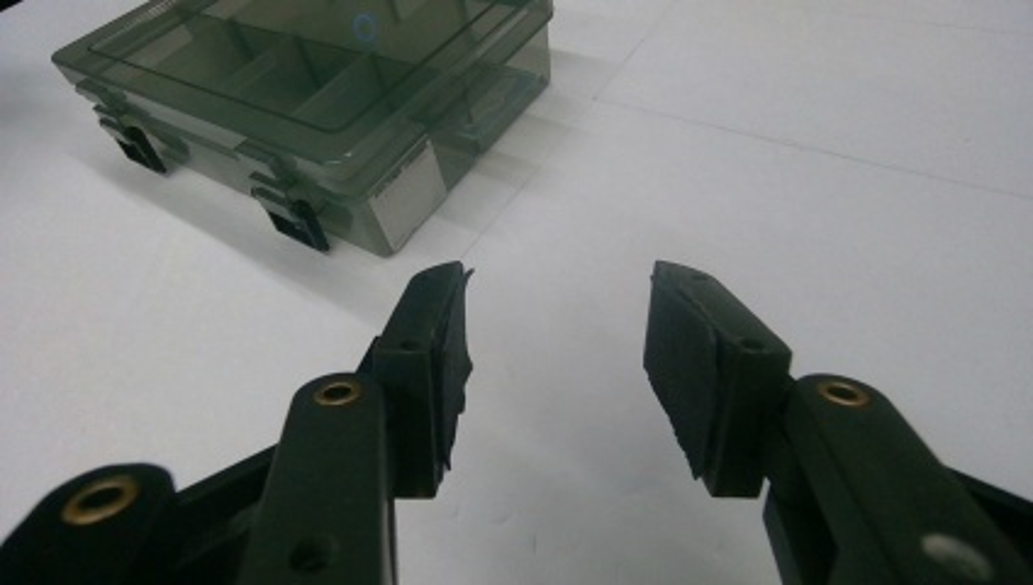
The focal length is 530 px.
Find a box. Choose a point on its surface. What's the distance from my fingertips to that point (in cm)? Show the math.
Where the fingertips would meet: pixel (557, 323), depth: about 11.2 cm
Box: pixel (332, 103), depth: about 20.3 cm
Forward = object depth - fingertip depth = 20.3 - 11.2 = 9.1 cm
Right of the fingertips: about -7.9 cm
Down from the fingertips: about -7.9 cm
Total distance = sqrt(forward^2 + right^2 + down^2) = sqrt(9.1^2 + (-7.9)^2 + (-7.9)^2) = 14.4 cm
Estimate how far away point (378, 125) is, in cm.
17.1
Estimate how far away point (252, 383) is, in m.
0.179
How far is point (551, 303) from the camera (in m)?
0.181
